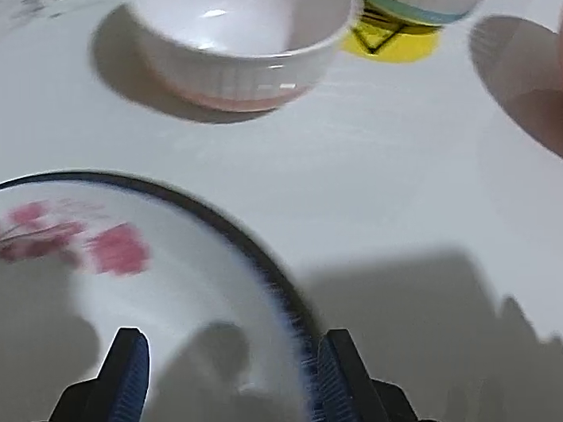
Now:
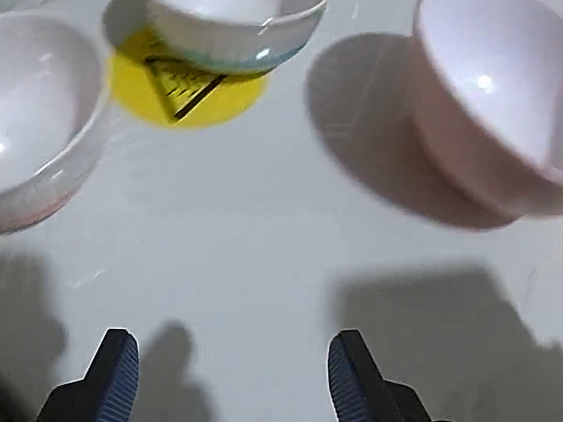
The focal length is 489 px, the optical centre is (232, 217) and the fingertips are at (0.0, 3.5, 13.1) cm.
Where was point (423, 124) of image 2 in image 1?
out of view
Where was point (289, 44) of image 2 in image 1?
[464, 8]
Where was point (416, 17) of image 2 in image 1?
out of view
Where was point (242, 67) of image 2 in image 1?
[427, 19]
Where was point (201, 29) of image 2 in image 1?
out of view
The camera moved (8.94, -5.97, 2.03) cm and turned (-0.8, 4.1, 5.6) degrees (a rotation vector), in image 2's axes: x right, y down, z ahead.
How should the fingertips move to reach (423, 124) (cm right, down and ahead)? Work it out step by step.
Same point in image 1: out of view, so can't triangulate
Depth ≈ 22.7 cm
Right of the camera ≈ 9.5 cm
Down from the camera ≈ -4.6 cm
From the fingertips = (right, down, depth) - fingertips = (9.5, -4.6, 22.7) - (0.0, 3.5, 13.1) = (9.5, -8.1, 9.6) cm
Between the fingers? no
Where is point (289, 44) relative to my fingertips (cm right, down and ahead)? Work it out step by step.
Same point in image 1: (464, 8)
Lens distortion: too large to triangulate
Depth ≈ 25.8 cm
Right of the camera ≈ 3.2 cm
Down from the camera ≈ -9.5 cm
From the fingertips = (right, down, depth) - fingertips = (3.2, -9.5, 25.8) - (0.0, 3.5, 13.1) = (3.2, -13.0, 12.7) cm
Between the fingers? no
